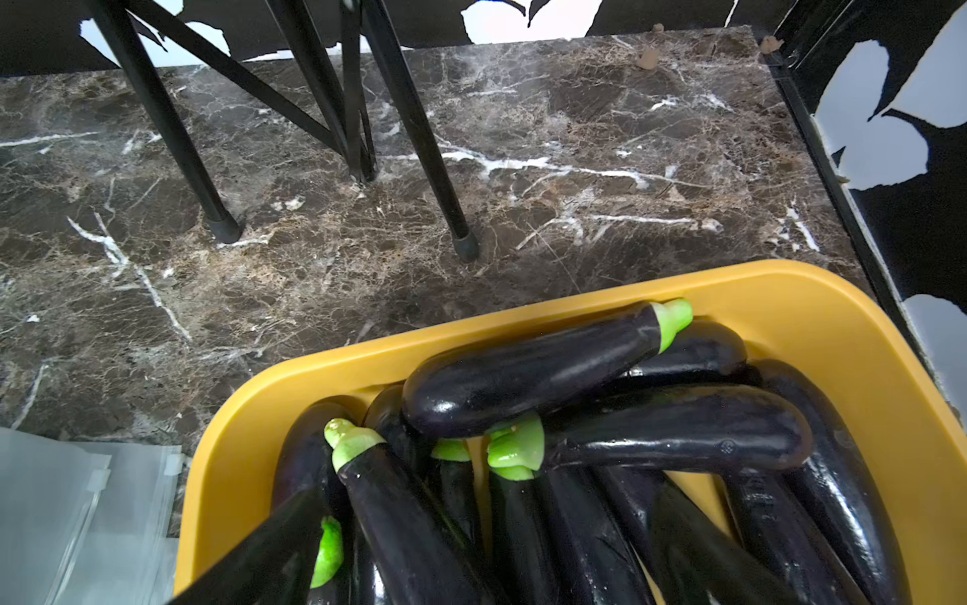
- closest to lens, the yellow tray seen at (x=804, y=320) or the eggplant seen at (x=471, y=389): The eggplant
